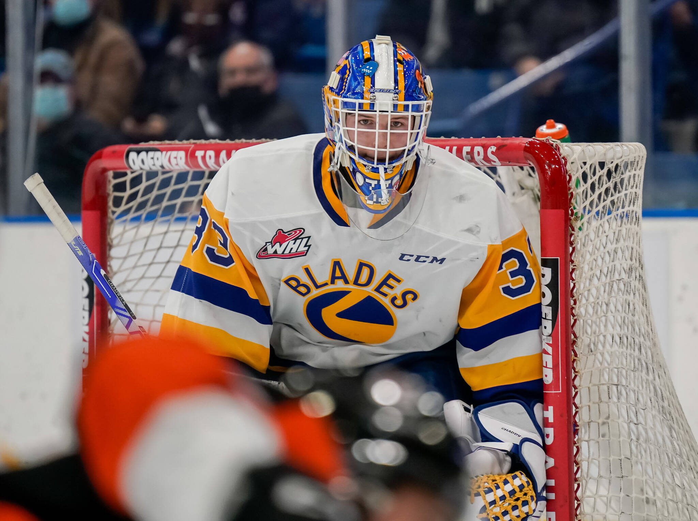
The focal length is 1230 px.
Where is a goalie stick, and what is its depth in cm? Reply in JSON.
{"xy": [83, 255], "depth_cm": 301.4}
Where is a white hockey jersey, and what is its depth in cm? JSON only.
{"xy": [354, 276], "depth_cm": 280.9}
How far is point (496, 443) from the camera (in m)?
2.685
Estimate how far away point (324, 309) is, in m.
2.854
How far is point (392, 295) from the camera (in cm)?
281.8
